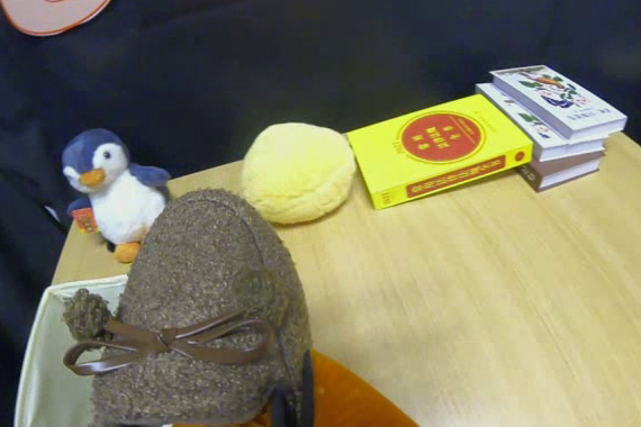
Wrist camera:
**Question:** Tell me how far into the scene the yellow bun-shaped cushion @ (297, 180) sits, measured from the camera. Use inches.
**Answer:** 19.0 inches

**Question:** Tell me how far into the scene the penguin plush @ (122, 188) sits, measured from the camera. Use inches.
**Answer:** 20.1 inches

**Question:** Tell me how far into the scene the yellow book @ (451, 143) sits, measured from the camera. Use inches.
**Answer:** 21.0 inches

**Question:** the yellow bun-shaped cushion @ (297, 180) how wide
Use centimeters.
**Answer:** 15.5 centimeters

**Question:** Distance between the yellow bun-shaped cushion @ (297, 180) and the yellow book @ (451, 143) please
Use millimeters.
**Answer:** 256 millimeters

